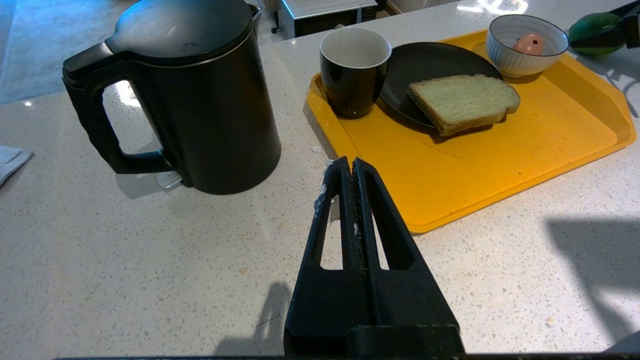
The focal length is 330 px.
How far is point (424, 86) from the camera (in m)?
0.48
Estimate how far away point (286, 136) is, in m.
0.46
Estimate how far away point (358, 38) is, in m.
0.44
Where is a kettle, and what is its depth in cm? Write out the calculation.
Pixel: (199, 95)
Edges: (77, 114), (266, 84)
Span in the image = √((266 − 77)² + (114 − 84)²) = 191 px
Real span ≈ 16.8 cm
Distance = focal length × real span ÷ span in the image = 330 × 16.8 ÷ 191 = 29.0 cm
